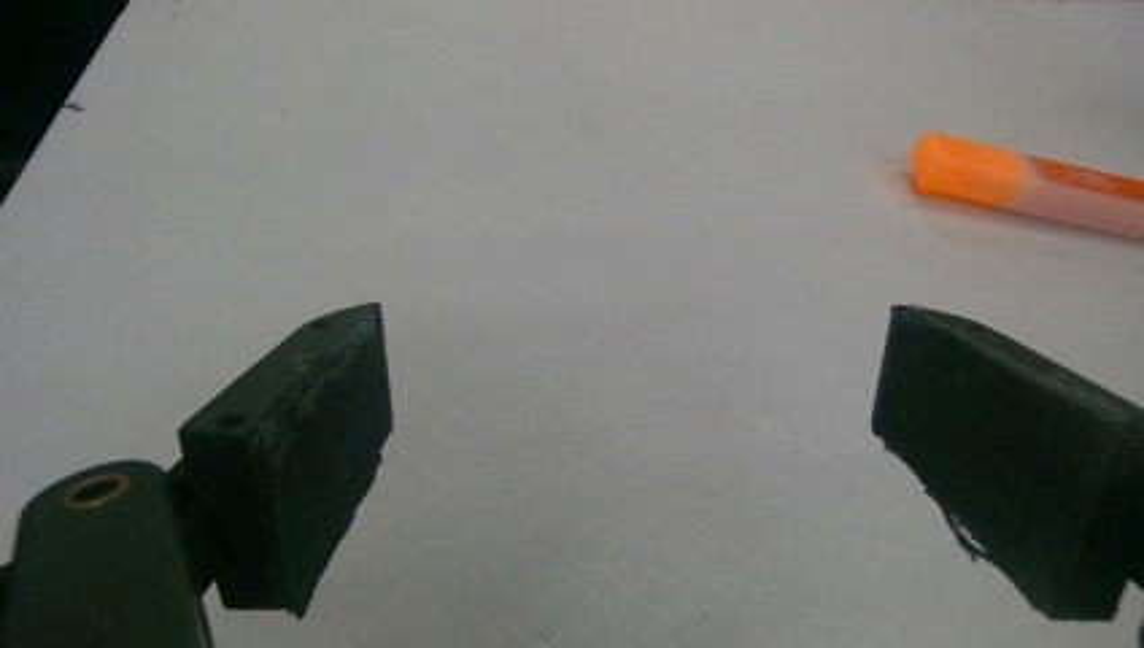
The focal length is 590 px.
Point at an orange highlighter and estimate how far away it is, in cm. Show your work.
Position in the image: (1026, 184)
Edge pixels: (1023, 214), (1034, 158)
Apparent size = √((1034 - 1023)² + (214 - 158)²) = 57 px
Real size ≈ 2.4 cm
Depth = focal length · real size / apparent size = 590 · 2.4 / 57 = 24.8 cm
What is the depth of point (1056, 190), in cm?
23.0
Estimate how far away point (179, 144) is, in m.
0.22
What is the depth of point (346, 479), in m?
0.08
